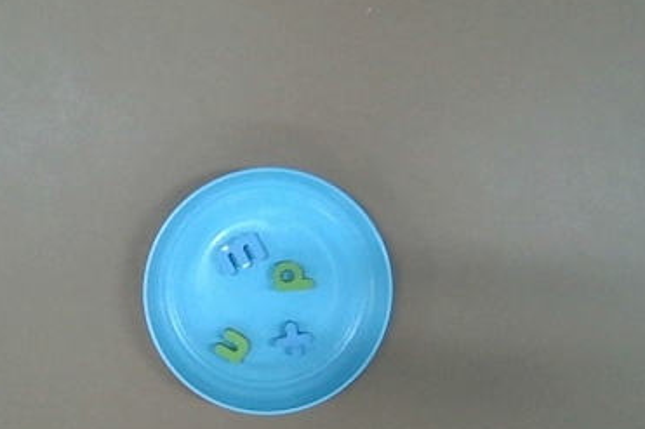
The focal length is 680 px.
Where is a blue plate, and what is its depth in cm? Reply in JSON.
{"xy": [266, 296], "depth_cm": 56.1}
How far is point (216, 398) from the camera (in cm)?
54.5
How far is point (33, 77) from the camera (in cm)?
54.1
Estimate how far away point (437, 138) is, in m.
0.567
